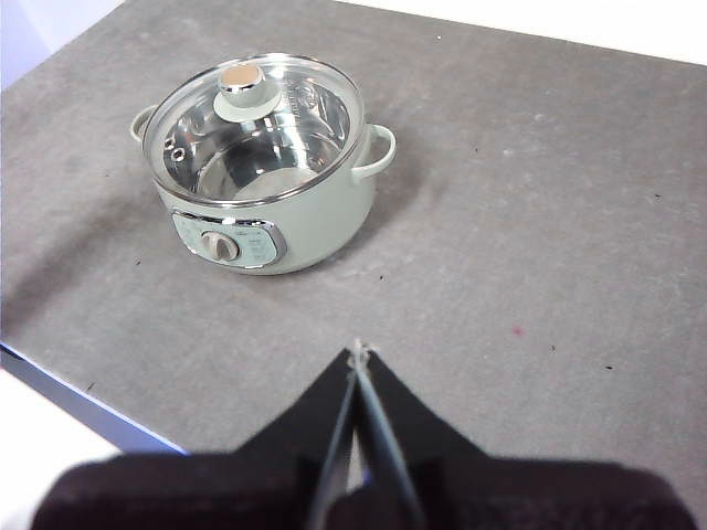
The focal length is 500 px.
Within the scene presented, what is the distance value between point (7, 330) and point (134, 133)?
0.267 m

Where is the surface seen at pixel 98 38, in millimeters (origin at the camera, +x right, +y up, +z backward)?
(-476, 408, -903)

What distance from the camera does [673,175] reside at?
0.603m

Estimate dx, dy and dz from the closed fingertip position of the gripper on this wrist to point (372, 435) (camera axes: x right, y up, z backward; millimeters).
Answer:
(2, -9, 34)

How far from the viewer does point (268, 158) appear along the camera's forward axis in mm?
630

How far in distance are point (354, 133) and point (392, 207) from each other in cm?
13.3

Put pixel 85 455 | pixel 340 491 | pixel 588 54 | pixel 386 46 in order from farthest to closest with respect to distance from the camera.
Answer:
pixel 386 46 → pixel 588 54 → pixel 85 455 → pixel 340 491

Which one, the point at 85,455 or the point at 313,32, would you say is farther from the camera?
the point at 313,32

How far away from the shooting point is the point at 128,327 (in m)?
0.554

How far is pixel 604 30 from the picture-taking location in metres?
0.746

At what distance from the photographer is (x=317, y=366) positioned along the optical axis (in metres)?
0.509

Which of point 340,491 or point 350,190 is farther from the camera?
point 350,190

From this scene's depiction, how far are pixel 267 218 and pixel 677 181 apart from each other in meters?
0.485

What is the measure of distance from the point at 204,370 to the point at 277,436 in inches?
18.35

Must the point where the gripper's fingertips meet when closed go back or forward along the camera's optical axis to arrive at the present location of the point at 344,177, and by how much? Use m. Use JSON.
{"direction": "forward", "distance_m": 0.361}

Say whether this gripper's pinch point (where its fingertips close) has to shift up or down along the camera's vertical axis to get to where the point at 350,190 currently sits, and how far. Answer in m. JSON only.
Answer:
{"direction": "up", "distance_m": 0.101}

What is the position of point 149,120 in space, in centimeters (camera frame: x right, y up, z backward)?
(-22.8, 15.3, -53.6)

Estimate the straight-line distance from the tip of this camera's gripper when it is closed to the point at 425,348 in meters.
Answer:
0.385

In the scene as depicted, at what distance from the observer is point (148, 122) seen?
0.535m

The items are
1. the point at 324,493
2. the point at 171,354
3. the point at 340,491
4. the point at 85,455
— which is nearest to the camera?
the point at 324,493

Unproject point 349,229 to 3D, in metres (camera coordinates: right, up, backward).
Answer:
(-0.014, 0.038, -0.553)

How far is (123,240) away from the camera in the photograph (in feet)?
2.060

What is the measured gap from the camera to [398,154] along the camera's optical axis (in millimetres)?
671

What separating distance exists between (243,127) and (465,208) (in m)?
0.284

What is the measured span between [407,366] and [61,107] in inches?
27.31

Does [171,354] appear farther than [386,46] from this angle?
No

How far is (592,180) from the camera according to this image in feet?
2.005
